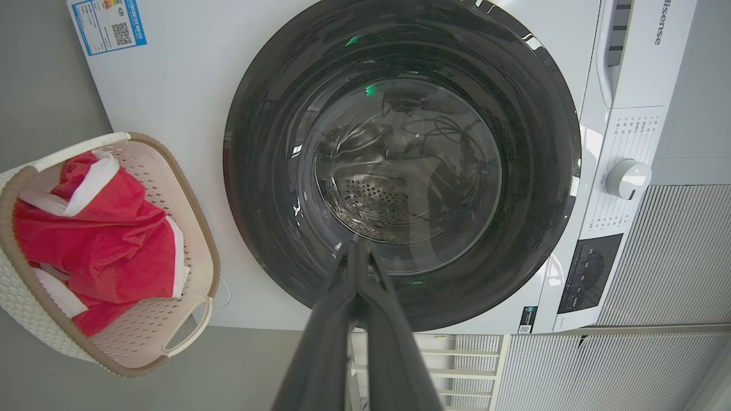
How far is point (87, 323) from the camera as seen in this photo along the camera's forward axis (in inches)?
13.37

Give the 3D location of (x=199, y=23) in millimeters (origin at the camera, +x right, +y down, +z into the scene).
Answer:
(-199, -210, 322)

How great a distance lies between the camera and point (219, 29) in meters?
0.32

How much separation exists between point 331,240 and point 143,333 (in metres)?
0.29

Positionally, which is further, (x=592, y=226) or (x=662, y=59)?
(x=592, y=226)

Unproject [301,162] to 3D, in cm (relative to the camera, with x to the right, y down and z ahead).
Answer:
(-9.0, -5.1, 39.6)

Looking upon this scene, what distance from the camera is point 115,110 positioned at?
1.258ft

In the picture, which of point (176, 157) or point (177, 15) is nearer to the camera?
point (177, 15)

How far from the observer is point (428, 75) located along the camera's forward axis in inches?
12.59

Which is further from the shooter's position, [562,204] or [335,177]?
[335,177]

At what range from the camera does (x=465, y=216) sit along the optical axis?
1.286ft

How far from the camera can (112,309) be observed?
0.38 m

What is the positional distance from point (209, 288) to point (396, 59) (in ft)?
1.45

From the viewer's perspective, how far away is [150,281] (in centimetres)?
38.5

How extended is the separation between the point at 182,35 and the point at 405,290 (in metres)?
0.46

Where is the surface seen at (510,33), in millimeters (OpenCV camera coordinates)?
(146, -165, 272)

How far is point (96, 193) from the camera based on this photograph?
262 mm

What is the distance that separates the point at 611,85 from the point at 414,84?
0.730 feet

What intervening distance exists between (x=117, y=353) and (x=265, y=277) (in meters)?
0.21

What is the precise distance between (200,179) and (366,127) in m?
0.26

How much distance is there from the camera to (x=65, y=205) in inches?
9.89
